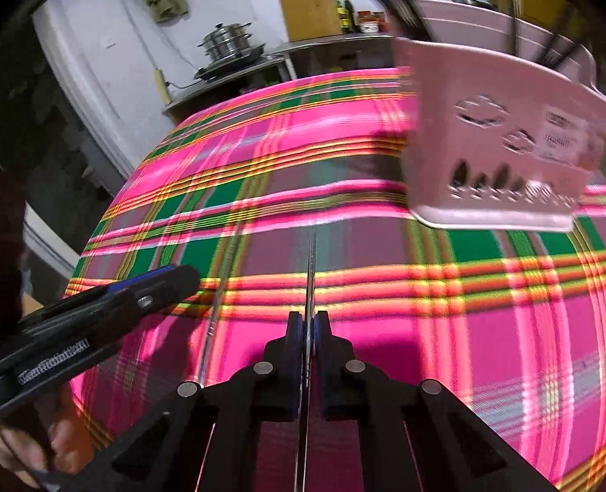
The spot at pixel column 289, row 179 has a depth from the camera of 20.7 centimeters.
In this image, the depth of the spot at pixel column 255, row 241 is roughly 17.5 centimeters.
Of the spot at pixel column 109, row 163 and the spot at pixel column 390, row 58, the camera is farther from the spot at pixel column 109, row 163.
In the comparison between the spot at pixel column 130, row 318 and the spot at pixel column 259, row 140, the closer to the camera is the spot at pixel column 130, row 318.
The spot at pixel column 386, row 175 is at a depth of 17.8 centimeters.
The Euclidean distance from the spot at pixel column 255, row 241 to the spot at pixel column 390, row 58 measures 147.8 centimeters.
